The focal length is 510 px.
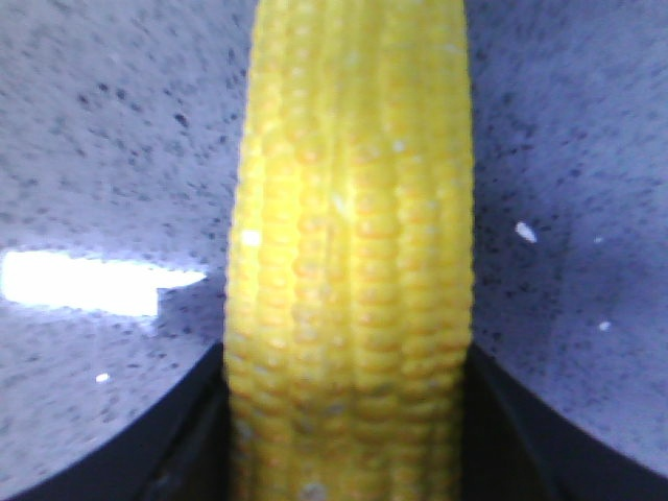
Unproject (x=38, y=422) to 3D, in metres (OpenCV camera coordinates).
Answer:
(-0.088, 0.055, 0.156)

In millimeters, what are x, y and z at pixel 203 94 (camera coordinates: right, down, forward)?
(-36, -40, 145)

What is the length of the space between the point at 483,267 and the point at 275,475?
97mm

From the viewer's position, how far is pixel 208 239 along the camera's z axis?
0.151m

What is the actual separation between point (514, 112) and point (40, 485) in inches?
5.61

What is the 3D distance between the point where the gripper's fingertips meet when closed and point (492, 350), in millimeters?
65

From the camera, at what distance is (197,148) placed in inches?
5.79

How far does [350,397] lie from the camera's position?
0.266 ft

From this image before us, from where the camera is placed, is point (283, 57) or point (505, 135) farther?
point (505, 135)

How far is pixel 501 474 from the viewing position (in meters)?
0.065

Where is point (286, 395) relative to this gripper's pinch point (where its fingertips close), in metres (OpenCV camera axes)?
(-0.010, -0.007, -0.034)

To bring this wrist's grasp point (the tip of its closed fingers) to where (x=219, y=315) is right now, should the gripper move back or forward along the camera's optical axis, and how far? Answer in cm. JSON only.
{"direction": "forward", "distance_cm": 3.8}

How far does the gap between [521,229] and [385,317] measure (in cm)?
9.2

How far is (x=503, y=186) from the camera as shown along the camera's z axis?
15.5 centimetres

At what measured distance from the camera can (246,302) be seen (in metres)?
0.087

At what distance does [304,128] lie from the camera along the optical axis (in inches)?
3.33

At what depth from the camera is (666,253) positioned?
161 mm

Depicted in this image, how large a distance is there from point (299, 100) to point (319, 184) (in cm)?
1.5

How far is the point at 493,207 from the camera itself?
15.5 cm

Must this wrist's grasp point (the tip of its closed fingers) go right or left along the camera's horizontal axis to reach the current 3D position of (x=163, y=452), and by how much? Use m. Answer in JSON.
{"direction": "left", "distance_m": 0.025}

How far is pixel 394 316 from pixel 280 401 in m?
0.023

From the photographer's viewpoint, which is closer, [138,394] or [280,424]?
[280,424]

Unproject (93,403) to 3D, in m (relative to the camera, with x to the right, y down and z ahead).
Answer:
(-0.071, 0.050, 0.156)

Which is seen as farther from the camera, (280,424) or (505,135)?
(505,135)
